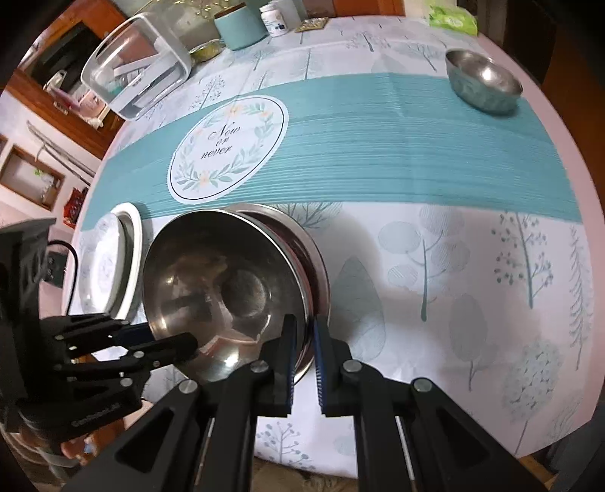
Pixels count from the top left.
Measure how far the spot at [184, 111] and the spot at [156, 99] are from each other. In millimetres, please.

234 mm.

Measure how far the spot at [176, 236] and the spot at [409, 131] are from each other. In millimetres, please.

248 mm.

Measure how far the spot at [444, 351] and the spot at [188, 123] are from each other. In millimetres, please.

491 mm.

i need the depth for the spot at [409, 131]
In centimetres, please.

20.6 cm.

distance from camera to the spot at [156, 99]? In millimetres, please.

430 mm.

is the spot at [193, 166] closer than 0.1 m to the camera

No.

